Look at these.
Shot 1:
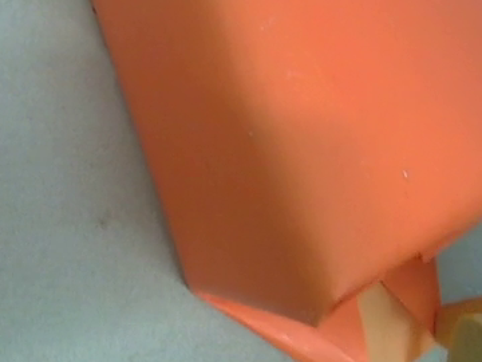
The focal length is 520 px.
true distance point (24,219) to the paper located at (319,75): 10.1 cm.
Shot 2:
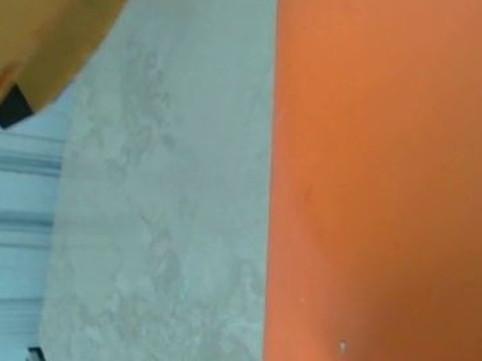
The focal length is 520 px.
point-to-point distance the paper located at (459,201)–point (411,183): 1.0 cm.
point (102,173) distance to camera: 47.0 cm.
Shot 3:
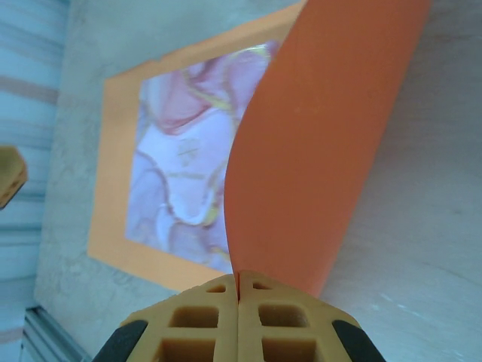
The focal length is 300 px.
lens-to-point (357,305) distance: 20.2 cm.
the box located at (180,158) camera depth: 23.2 cm.
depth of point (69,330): 49.7 cm.
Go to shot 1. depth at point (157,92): 16.9 cm.
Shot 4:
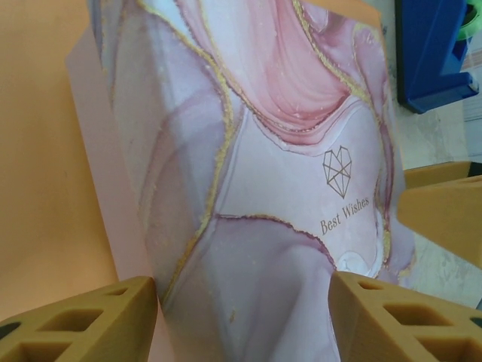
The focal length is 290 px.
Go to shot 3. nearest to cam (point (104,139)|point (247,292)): Point (247,292).
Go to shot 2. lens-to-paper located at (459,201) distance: 8.8 cm.
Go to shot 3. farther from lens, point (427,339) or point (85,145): Point (85,145).
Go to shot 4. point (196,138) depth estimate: 7.6 cm.
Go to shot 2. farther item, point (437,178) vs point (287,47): Point (287,47).
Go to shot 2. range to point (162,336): 33.9 cm.
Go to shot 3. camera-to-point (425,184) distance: 18.2 cm.
